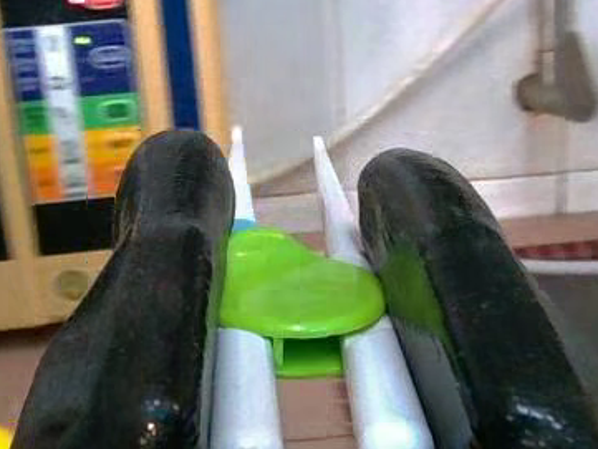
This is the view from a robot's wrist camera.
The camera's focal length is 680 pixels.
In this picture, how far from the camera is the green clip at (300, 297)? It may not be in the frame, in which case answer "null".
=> roughly 8.9 cm
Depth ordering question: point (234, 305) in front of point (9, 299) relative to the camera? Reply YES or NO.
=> YES
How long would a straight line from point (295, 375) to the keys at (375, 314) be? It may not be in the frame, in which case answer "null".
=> null
